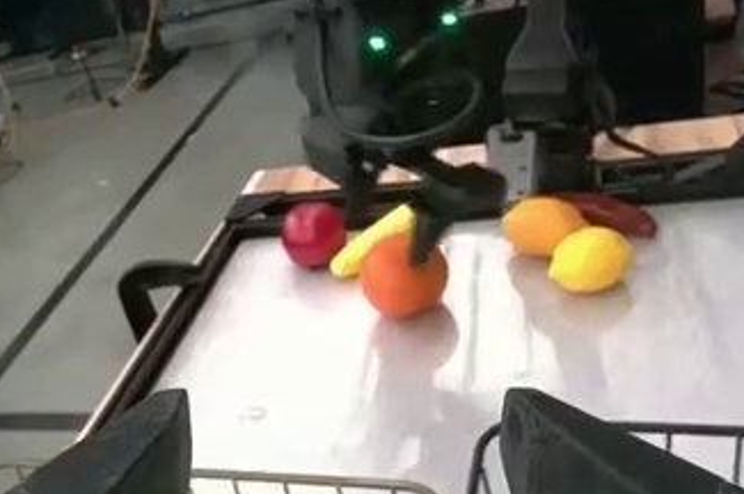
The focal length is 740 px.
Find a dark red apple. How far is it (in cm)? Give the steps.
Position in the image: (312, 232)
Endpoints: (313, 202), (313, 266)
Size in pixels = 266 − 202 = 64 px
Actual size ≈ 6.5 cm
Depth = focal length × actual size / size in pixels = 740 × 6.5 / 64 = 75.2 cm
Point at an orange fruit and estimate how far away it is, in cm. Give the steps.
Position in the image: (404, 287)
Endpoints: (362, 275), (447, 275)
Size in pixels = 447 − 362 = 85 px
Actual size ≈ 7.3 cm
Depth = focal length × actual size / size in pixels = 740 × 7.3 / 85 = 63.6 cm
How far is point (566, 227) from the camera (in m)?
0.658
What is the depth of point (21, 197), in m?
3.735
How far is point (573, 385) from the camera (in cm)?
55.0
